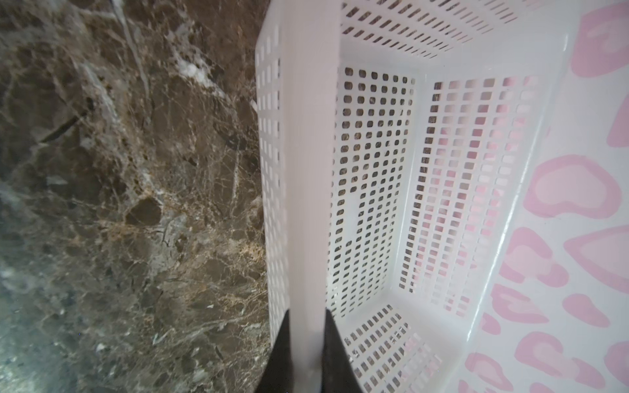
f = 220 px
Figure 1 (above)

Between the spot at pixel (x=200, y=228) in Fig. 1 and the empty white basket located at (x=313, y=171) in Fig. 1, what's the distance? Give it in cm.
12.1
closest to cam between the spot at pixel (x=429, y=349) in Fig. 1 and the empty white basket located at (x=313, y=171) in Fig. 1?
empty white basket located at (x=313, y=171) in Fig. 1
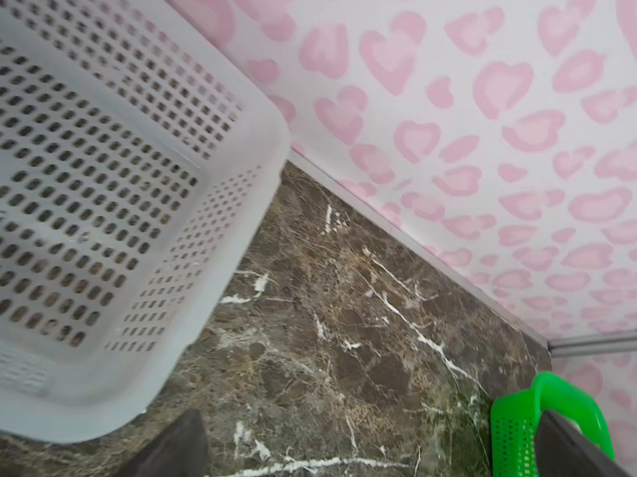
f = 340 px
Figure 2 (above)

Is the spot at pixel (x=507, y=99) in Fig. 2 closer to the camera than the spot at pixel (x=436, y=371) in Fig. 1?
no
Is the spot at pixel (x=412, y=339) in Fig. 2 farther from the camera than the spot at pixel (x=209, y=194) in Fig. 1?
yes
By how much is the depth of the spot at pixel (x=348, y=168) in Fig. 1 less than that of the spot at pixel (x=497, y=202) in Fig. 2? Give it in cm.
25.0
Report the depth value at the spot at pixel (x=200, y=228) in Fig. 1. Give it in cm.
14.6
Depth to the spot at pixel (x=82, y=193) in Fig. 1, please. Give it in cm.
10.8
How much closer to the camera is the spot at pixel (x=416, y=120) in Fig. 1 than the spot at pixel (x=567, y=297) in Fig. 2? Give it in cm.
34.3
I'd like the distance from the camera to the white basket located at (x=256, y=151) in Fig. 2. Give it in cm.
33.3
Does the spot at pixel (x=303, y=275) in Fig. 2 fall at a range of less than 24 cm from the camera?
no
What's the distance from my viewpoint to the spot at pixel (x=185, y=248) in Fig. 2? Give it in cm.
31.1
